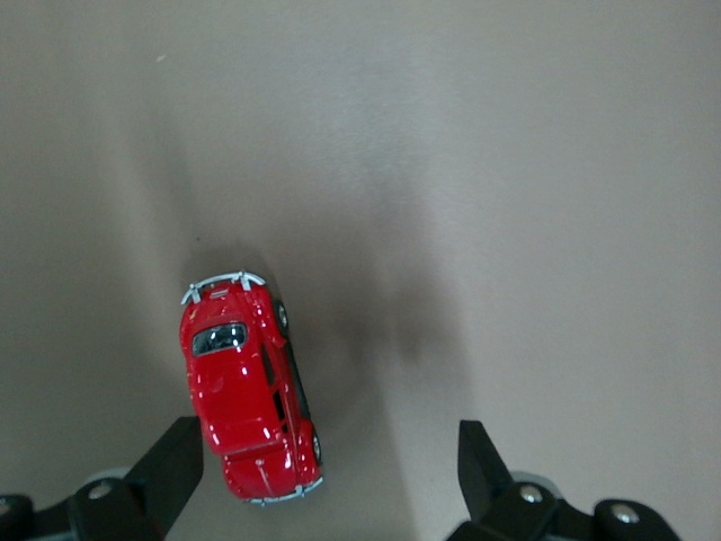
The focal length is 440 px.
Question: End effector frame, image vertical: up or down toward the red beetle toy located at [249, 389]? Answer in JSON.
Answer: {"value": "up"}

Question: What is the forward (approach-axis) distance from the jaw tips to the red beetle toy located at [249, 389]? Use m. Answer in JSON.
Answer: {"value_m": 0.013}

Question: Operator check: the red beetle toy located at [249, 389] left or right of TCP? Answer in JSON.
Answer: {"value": "left"}

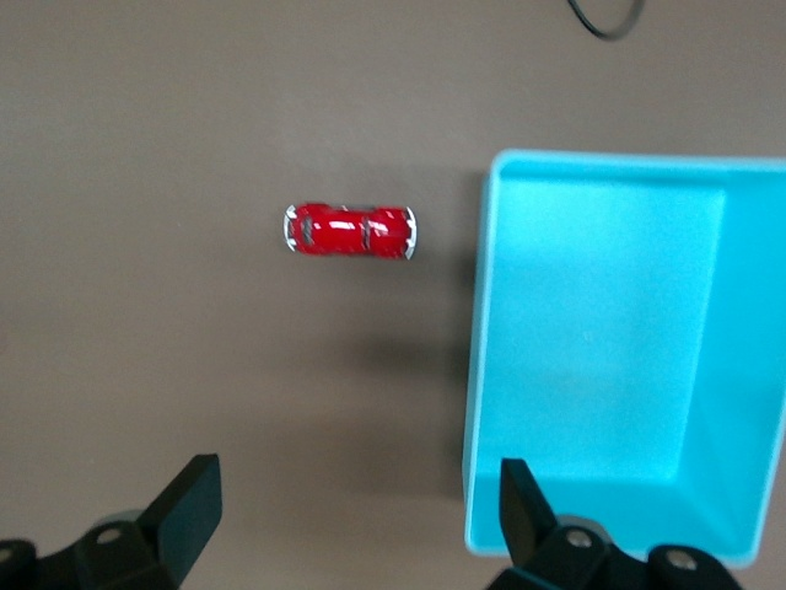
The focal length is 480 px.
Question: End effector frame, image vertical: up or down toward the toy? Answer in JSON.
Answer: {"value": "up"}

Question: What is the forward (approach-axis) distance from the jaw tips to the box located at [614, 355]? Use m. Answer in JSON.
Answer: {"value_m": 0.291}

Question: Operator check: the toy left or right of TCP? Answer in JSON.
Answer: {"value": "left"}

